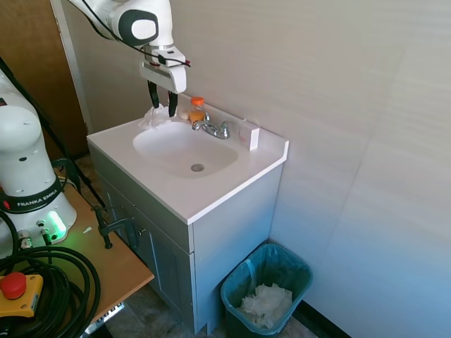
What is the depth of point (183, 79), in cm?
81.3
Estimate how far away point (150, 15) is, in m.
0.699
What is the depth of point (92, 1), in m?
0.698
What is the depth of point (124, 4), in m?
0.687
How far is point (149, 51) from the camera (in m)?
0.788
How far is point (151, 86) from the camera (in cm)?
91.3
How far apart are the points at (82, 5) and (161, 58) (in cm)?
21.8
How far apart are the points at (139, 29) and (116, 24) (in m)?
0.054
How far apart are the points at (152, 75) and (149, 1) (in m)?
0.216
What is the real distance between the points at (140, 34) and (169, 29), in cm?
10.5
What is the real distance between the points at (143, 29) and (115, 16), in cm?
6.8
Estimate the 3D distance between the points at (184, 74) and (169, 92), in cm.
8.0
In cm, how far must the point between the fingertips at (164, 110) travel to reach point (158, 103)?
4.2
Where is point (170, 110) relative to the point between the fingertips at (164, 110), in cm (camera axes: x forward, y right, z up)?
-4.3, 2.8, -1.1
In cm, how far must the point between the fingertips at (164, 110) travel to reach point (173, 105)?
6.3
